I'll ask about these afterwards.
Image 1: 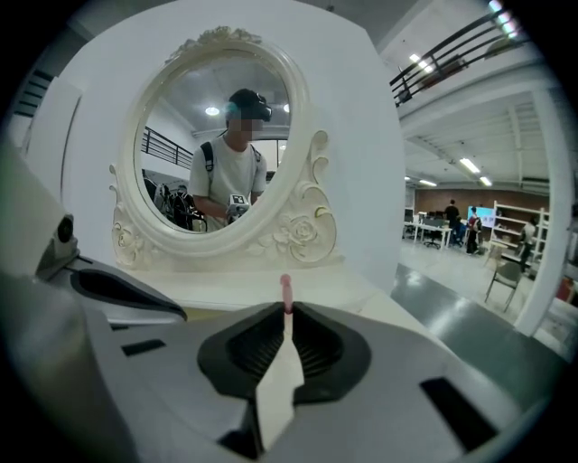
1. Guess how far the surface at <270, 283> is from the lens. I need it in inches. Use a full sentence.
In this image, the depth of the surface at <270, 283> is roughly 10.6 inches.
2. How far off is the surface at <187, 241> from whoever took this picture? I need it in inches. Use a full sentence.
The depth at the surface at <187, 241> is 10.5 inches.
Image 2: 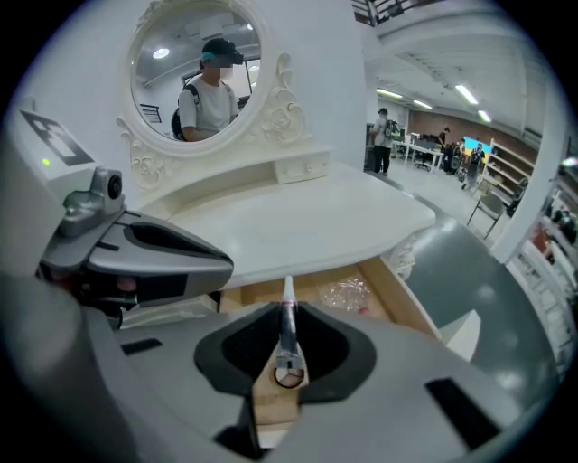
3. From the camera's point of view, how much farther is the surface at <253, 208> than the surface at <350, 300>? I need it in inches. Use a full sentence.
The depth offset of the surface at <253, 208> relative to the surface at <350, 300> is 2.3 inches.
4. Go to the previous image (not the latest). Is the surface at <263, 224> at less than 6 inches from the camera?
Nope.
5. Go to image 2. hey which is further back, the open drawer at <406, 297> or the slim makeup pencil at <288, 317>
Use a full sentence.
Comparing the slim makeup pencil at <288, 317> and the open drawer at <406, 297>, the more distant object is the open drawer.
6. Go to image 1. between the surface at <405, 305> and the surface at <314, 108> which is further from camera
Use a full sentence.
Of the surface at <405, 305> and the surface at <314, 108>, the more remote from the camera is the surface at <405, 305>.
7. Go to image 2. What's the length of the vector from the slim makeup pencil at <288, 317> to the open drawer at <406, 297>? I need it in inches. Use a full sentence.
The distance from the slim makeup pencil at <288, 317> to the open drawer at <406, 297> is 8.4 inches.
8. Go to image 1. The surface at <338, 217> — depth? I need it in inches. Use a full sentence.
The surface at <338, 217> appears at a camera distance of 13.5 inches.
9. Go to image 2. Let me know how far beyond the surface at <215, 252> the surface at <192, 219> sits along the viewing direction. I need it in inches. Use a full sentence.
The camera's distance to the surface at <192, 219> is greater than its distance to the surface at <215, 252> by 8.7 inches.
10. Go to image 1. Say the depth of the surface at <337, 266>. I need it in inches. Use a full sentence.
Along the camera's viewing axis, the surface at <337, 266> is 13.2 inches out.
